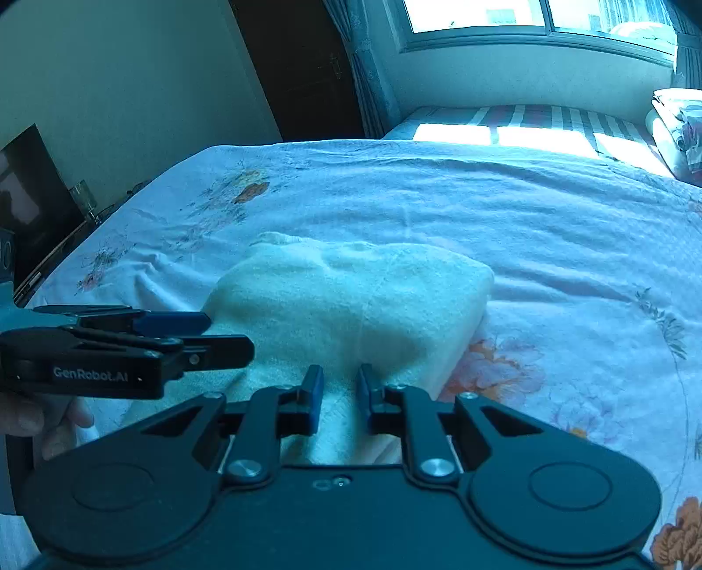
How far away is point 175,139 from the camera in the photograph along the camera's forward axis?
1.699m

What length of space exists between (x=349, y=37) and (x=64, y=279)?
5.712 feet

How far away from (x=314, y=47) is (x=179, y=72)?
893 millimetres

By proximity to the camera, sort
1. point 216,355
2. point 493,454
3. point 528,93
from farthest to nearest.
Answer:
1. point 528,93
2. point 216,355
3. point 493,454

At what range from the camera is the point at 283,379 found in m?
0.150

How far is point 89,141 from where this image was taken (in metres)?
1.268

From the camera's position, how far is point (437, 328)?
135 mm

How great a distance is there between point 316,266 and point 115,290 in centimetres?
31.9

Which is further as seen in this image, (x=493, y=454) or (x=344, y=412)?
(x=344, y=412)

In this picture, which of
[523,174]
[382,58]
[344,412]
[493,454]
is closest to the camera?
[493,454]

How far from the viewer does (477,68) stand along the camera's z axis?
1.274m

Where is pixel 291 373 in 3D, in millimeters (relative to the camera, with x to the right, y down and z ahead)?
(-24, 35, 150)

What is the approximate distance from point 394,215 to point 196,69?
2.243 metres

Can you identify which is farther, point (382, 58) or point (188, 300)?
point (382, 58)

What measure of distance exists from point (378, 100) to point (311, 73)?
56.3 cm

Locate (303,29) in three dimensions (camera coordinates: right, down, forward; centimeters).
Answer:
(-24.4, -167.7, 147.8)

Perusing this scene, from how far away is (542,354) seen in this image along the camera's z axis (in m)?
0.149

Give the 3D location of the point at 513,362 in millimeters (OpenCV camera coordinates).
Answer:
(89, 33, 152)

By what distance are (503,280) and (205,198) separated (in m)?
0.450

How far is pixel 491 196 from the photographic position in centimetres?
24.5

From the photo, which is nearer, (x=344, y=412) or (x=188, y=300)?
(x=344, y=412)

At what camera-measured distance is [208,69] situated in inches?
65.38

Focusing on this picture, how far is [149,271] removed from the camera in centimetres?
34.1
